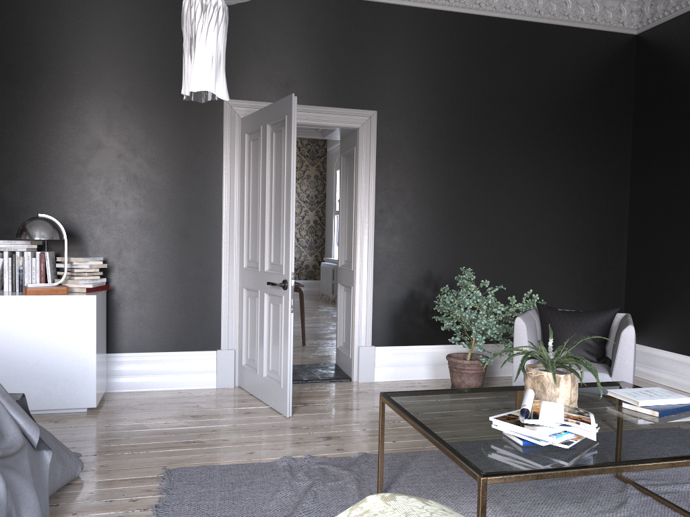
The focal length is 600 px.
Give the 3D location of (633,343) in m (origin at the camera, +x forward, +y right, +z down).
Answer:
(4.02, 1.94, 0.49)

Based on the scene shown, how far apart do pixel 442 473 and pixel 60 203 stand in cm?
368

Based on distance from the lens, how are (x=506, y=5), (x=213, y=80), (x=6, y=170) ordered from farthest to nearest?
(x=506, y=5), (x=6, y=170), (x=213, y=80)

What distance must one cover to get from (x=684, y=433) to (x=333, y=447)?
205 cm

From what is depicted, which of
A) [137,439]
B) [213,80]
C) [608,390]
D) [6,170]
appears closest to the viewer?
[213,80]

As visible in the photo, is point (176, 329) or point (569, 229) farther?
point (569, 229)

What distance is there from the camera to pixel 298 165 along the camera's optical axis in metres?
14.5

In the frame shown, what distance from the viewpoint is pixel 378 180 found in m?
5.58

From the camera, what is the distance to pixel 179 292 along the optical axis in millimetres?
5185

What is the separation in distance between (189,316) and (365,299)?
160 centimetres

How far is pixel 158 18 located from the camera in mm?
5022

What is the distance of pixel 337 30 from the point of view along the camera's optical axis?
541 cm

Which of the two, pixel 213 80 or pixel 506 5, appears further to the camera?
pixel 506 5

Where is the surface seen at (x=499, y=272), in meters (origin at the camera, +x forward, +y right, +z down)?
(5.95, 1.54, 0.03)

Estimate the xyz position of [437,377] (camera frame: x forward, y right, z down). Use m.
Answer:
(5.80, 0.90, 1.04)

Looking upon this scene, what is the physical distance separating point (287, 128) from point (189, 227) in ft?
4.57

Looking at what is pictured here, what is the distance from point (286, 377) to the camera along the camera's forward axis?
442cm

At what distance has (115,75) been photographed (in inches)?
195

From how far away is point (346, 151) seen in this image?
19.4 feet

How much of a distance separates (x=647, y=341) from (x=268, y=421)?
3983 millimetres

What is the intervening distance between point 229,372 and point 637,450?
3712 millimetres

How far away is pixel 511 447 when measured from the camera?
7.34 feet
